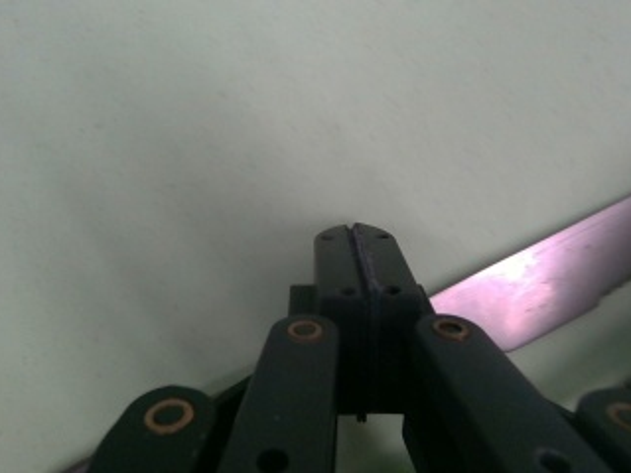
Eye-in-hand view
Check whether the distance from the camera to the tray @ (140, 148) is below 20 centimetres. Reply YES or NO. YES
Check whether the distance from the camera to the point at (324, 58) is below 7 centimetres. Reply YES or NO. NO
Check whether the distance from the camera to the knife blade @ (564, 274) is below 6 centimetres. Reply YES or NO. NO
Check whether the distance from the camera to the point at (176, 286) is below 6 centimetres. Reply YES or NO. NO
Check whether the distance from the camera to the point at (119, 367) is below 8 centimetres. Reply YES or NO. NO
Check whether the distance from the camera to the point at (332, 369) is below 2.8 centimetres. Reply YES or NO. NO
